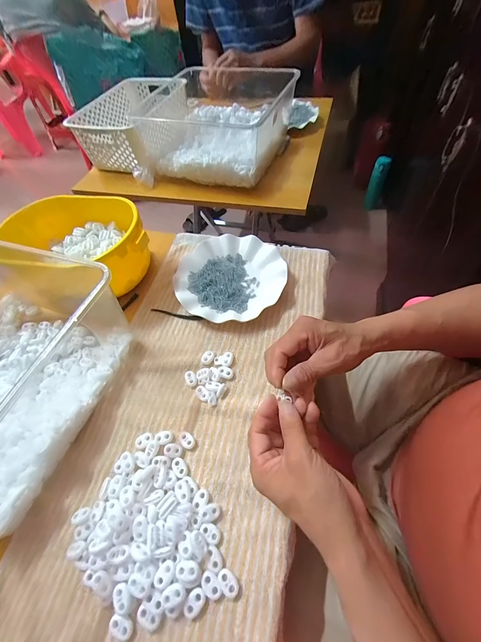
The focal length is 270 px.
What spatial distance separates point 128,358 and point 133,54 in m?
1.404

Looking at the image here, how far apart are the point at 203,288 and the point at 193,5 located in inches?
47.37

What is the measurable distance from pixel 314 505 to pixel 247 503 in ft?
0.335

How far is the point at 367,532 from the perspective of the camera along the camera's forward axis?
0.225 meters

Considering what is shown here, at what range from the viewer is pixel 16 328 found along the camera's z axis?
43.8cm

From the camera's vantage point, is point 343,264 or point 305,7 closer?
point 305,7

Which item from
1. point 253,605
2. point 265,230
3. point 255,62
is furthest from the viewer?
point 265,230

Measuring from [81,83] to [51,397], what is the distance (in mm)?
1436

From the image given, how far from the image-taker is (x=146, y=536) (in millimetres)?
274

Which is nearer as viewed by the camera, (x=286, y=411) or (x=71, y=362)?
(x=286, y=411)

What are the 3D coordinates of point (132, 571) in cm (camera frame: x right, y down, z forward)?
(-10.4, 24.0, 25.9)

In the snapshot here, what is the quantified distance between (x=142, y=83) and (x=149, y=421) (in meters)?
0.929

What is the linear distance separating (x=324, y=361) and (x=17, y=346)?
448 mm

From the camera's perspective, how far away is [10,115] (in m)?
1.843

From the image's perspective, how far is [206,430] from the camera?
13.25 inches

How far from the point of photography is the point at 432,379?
1.260 ft

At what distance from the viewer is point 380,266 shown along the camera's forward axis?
1.256m

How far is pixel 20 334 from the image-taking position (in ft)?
1.411

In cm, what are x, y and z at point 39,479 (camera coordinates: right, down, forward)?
(-21.9, 17.2, 29.3)

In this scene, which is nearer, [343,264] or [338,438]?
[338,438]

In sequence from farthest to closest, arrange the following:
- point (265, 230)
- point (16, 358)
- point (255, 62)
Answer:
point (265, 230)
point (255, 62)
point (16, 358)

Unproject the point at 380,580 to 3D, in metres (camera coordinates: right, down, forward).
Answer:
(0.105, 0.195, 0.203)

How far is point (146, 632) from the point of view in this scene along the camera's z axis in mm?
243
